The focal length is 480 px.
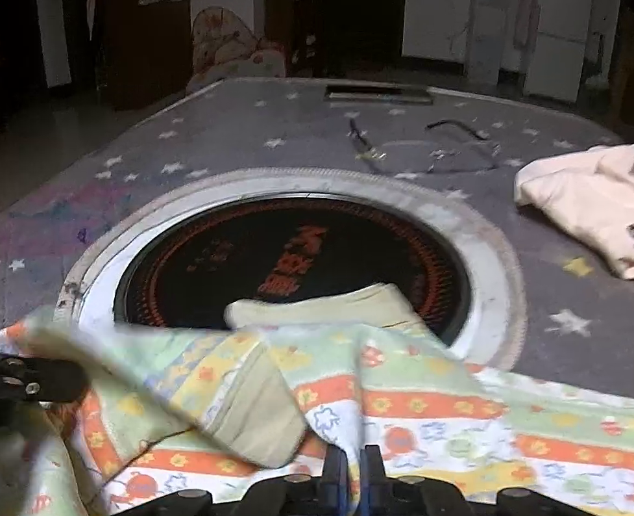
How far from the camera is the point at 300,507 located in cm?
9.0

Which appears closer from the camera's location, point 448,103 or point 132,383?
point 132,383

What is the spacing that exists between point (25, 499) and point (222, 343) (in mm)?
102

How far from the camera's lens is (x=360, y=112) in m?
0.644

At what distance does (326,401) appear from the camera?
0.169 m

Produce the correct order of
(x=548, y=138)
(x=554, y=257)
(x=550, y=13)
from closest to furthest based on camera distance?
(x=554, y=257)
(x=548, y=138)
(x=550, y=13)

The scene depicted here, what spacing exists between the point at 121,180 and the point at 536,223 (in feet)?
1.313

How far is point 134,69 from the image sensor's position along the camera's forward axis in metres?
3.452

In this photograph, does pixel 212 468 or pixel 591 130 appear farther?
pixel 591 130

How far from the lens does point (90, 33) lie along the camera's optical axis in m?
3.381

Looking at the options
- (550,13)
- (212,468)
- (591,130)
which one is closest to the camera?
(212,468)

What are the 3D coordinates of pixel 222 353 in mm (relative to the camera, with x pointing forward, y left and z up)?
(188, 38, -38)

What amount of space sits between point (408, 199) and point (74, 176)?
0.369m

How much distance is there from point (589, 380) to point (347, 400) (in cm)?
15.0

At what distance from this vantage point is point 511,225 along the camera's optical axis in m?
0.375

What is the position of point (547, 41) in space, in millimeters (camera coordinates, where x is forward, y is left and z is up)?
(3591, -1938, 1979)

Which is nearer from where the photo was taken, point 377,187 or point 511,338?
point 511,338

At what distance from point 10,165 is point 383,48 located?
3.481 metres

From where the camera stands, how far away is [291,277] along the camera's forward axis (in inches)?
12.55

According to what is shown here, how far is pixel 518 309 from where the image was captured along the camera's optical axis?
282mm

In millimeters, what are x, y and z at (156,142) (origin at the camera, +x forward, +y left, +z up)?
(570, 200, 149)

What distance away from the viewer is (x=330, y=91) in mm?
749
